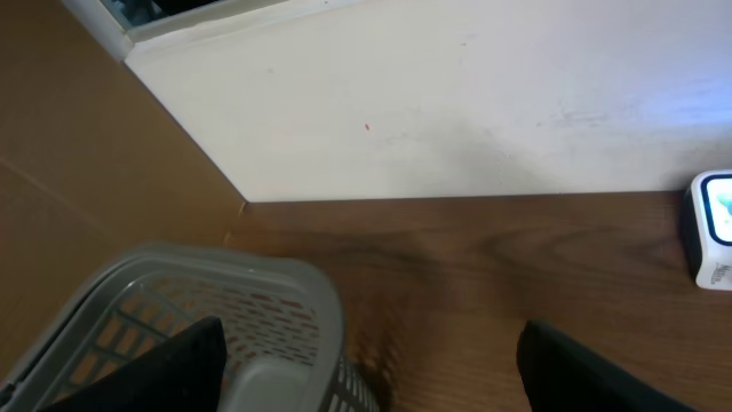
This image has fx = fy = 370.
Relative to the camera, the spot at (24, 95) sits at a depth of 45.8 cm.
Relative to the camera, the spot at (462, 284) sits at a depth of 54.6 cm.
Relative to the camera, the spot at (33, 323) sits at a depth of 46.6 cm.
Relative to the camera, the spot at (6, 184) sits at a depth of 44.2 cm.
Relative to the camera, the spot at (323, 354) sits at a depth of 24.8 cm.
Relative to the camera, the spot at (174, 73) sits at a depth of 57.6 cm.
